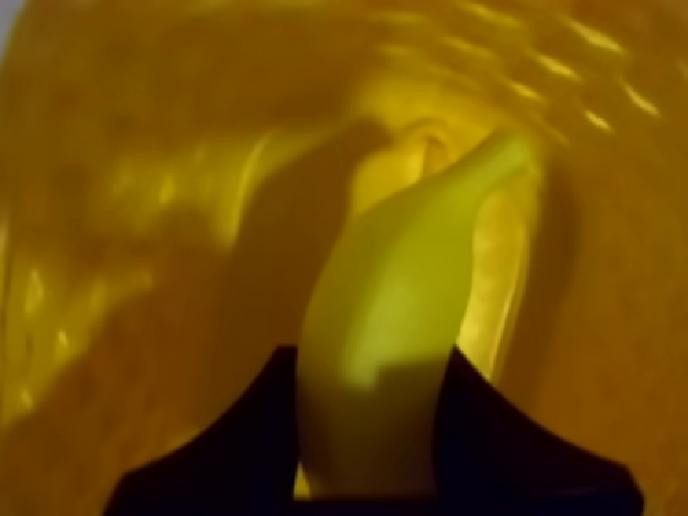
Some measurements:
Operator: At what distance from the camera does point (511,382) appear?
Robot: The distance from the camera to point (511,382) is 198 millimeters.
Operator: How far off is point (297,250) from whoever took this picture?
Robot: Point (297,250) has a depth from the camera of 189 millimeters.
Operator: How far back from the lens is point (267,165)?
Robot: From where the picture was taken, point (267,165) is about 180 millimeters away.
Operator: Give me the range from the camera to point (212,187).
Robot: From where the picture was taken, point (212,187) is about 174 millimeters away.
